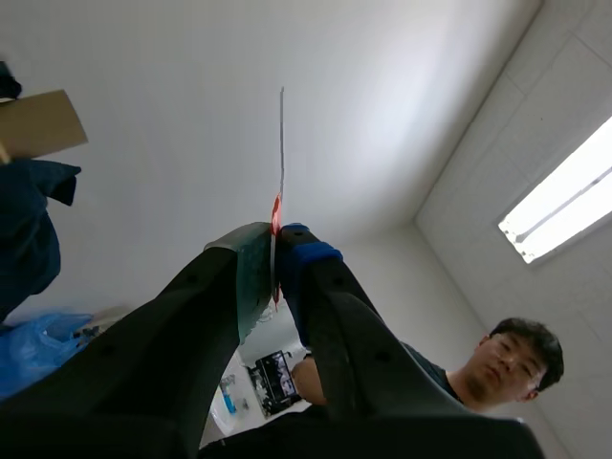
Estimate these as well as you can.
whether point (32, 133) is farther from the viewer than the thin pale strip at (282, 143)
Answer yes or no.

No.

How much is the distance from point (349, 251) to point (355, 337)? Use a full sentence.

Measured in 3D, the distance from point (349, 251) to point (355, 337) is 2.57 m.

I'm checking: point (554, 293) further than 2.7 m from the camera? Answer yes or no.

No.

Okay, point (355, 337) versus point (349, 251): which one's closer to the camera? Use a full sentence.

When point (355, 337) and point (349, 251) are compared by distance to the camera, the closer is point (355, 337).

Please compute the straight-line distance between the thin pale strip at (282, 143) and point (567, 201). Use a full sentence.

Measured point to point, the thin pale strip at (282, 143) and point (567, 201) are 1.15 m apart.

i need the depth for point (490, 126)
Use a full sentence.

Point (490, 126) has a depth from the camera of 1.70 m.

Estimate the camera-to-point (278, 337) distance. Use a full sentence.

The distance between the lens and point (278, 337) is 2.60 m.

